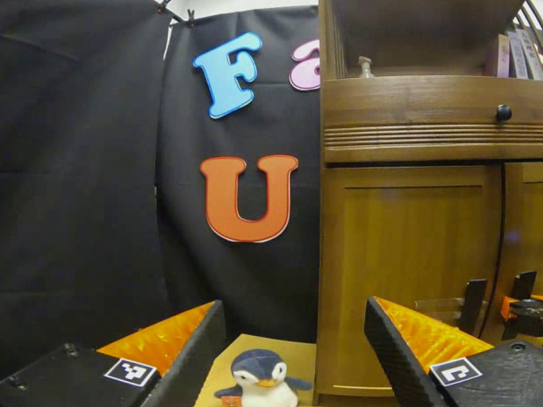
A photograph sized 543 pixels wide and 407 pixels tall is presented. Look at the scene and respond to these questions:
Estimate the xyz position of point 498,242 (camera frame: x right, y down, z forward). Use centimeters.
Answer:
(33.4, 7.8, 32.8)

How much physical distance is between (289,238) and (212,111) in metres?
0.498

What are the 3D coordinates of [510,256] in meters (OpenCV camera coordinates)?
(0.357, 0.106, 0.320)

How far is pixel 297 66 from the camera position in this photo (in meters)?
0.802

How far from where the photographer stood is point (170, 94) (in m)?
0.825

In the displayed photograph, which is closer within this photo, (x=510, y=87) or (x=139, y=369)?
(x=139, y=369)

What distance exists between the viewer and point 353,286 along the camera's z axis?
1.346ft

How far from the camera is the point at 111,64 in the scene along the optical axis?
0.621 m

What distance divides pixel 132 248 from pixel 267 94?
642 millimetres

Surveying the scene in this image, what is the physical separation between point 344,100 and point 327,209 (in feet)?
0.594

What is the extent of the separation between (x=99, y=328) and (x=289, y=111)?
2.875ft

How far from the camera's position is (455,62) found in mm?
627

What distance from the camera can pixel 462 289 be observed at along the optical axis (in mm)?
355

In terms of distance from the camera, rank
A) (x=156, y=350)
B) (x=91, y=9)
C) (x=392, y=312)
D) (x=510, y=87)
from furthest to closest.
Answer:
(x=91, y=9)
(x=510, y=87)
(x=392, y=312)
(x=156, y=350)

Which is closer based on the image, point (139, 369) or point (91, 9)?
point (139, 369)

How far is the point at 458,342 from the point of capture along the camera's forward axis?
8.4 cm

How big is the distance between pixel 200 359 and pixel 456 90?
0.445 metres

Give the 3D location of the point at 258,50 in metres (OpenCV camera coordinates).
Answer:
(-0.057, -0.566, 0.820)

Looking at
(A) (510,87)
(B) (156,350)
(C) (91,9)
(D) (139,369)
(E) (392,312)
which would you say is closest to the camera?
(D) (139,369)

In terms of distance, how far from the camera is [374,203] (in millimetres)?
381

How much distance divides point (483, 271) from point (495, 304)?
0.082 metres

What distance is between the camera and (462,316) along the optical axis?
346 mm
